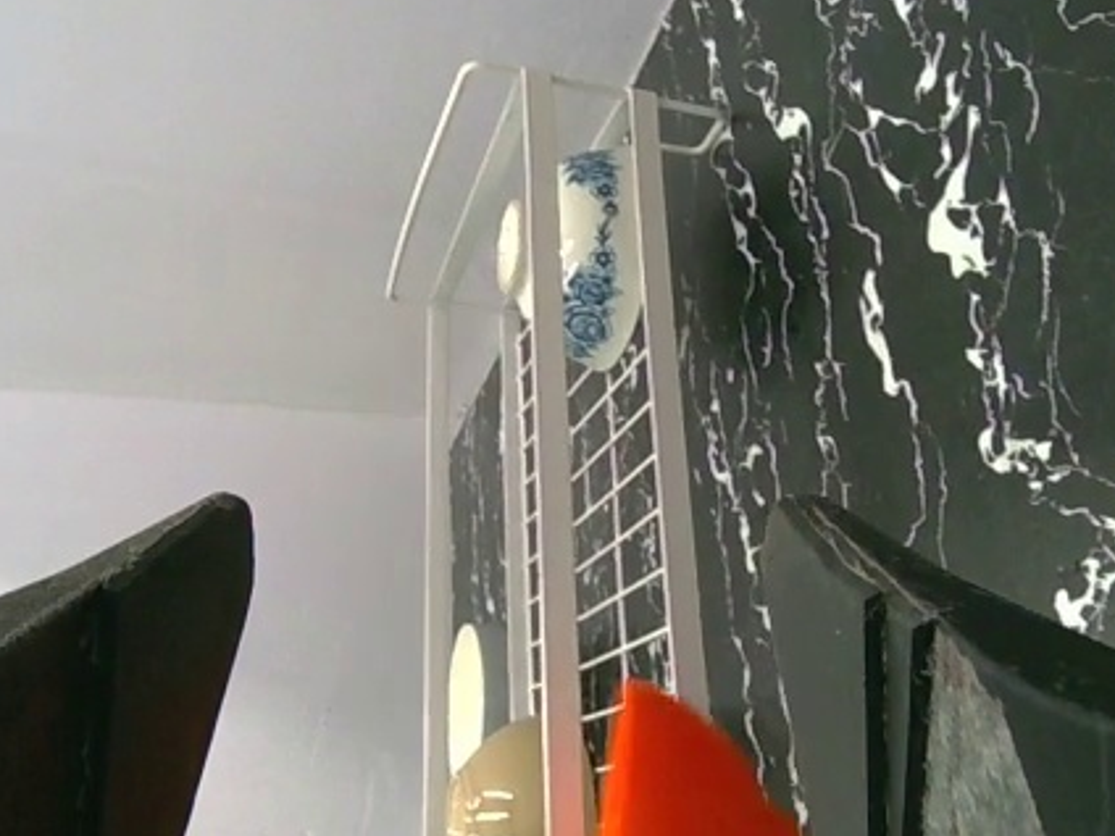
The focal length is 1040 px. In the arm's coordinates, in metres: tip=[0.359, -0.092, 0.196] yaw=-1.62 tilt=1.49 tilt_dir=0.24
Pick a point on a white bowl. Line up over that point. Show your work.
White bowl: pixel (595, 193)
Where the gripper would land: right of the picture
Gap right in the picture ≈ -0.258 m
Gap up in the picture ≈ 0.234 m
Picture right, in the arm's axes = (cos(yaw), sin(yaw)) = (cos(-1.62), sin(-1.62)) = (-0.049, -0.999)
Picture up, in the arm's axes = (-sin(yaw), cos(yaw)) = (0.999, -0.049)
Move = gap right · picture right + gap up · picture up = -0.258 · (-0.049, -0.999) + 0.234 · (0.999, -0.049) = (0.246, 0.246) m
New position = tip + move = (0.359, -0.092) + (0.246, 0.246) = (0.605, 0.154) m
Distance to move = √(0.246² + 0.246²) = 0.348 m
Lined up before moving (within 0.02 m)? 0.348 ≥ 0.02, so no
